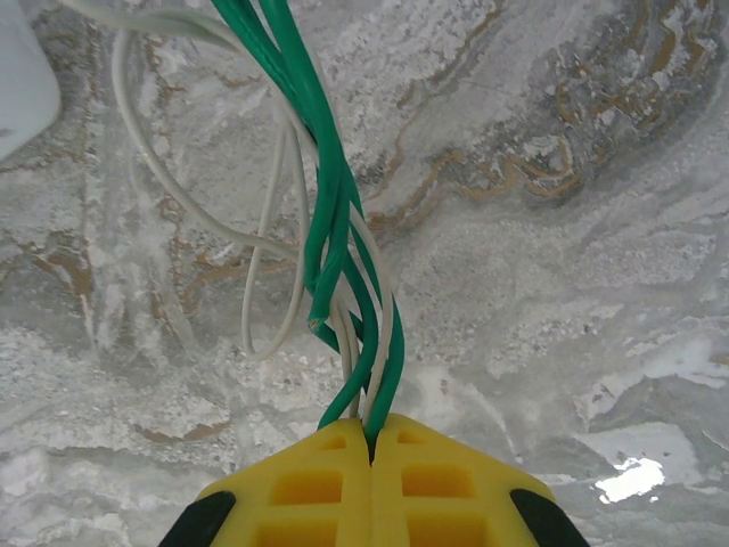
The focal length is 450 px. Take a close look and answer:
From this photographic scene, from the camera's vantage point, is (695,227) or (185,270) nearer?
(695,227)

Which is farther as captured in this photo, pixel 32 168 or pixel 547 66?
pixel 32 168

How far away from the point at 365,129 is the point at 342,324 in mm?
94

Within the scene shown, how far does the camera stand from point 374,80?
0.526 ft

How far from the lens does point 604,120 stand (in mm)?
147

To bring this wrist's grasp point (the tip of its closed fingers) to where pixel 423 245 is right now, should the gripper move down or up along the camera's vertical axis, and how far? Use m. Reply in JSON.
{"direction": "up", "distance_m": 0.045}

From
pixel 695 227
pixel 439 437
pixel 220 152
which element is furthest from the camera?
pixel 220 152

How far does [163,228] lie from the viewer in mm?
173

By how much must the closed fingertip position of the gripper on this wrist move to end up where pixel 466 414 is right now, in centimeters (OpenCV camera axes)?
(3.3, 1.2, 5.8)

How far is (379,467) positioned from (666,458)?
0.396 feet

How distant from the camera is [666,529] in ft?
0.460

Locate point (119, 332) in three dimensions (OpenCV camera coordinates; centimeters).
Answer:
(-9.8, 2.3, 17.4)

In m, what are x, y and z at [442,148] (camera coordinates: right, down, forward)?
(0.027, -0.044, 0.156)

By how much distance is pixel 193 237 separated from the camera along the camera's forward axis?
170 millimetres

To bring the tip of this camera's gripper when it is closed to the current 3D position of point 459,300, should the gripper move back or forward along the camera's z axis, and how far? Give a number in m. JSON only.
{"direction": "forward", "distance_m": 0.060}

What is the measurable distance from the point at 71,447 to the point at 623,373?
20.8 cm

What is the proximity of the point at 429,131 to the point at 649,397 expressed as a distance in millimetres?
114

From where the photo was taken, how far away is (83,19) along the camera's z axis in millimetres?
181

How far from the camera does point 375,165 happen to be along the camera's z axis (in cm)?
15.9

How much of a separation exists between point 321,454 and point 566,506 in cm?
11.1

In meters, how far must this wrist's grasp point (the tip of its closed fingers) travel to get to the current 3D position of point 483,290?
0.077

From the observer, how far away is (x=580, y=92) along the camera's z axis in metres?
0.149

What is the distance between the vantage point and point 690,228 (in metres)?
0.142

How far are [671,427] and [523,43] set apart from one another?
5.36 inches

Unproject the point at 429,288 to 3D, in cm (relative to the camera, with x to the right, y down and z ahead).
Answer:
(2.2, 0.5, 15.5)

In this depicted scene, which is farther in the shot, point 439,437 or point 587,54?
point 587,54

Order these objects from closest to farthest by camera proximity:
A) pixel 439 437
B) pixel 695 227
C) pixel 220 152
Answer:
pixel 439 437 < pixel 695 227 < pixel 220 152
